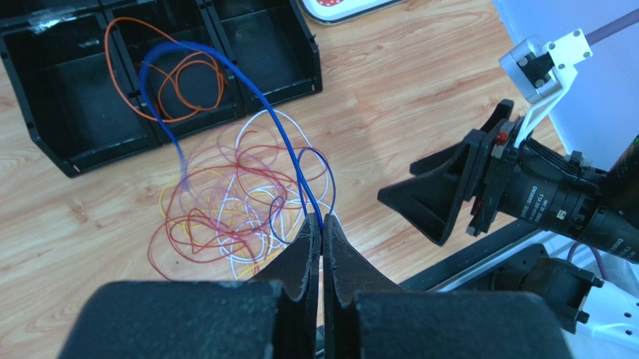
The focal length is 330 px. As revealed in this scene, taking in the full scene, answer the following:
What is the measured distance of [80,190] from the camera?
0.438 meters

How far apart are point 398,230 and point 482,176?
0.281 metres

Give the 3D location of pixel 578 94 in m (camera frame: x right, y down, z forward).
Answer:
(0.459, -0.159, 0.578)

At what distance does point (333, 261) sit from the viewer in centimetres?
9.0

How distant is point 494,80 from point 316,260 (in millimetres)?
626

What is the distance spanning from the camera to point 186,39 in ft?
1.611

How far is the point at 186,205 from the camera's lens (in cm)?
46.1

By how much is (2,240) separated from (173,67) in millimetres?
319

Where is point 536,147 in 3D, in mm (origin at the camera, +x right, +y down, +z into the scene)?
(164, -27, 248)

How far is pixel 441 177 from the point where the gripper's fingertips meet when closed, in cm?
14.7

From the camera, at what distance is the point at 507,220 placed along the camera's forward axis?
0.556 metres

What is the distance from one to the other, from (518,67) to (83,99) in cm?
52.8

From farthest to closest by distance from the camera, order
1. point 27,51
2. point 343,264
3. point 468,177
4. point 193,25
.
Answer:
point 193,25 → point 27,51 → point 468,177 → point 343,264

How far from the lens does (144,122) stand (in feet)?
1.344

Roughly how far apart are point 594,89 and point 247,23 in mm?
598

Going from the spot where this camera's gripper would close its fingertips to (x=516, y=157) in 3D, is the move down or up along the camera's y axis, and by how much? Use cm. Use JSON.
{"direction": "up", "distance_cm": 3.7}

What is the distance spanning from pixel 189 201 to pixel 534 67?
42.9 centimetres

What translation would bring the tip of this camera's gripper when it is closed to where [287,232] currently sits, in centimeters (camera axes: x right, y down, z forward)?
(-5.4, 5.5, 33.3)

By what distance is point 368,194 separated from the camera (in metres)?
0.514

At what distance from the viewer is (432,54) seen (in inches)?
22.62

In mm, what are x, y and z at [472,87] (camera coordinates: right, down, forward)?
(268, -172, 580)

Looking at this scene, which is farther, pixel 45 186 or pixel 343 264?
pixel 45 186

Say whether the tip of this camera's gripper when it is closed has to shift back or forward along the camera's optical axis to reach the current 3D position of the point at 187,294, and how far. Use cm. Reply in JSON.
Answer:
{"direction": "back", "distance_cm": 11.7}

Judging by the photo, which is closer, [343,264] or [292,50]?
[343,264]

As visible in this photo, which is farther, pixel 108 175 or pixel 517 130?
pixel 108 175

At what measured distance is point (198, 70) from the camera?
0.489 metres

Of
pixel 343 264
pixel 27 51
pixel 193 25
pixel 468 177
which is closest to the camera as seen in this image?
pixel 343 264
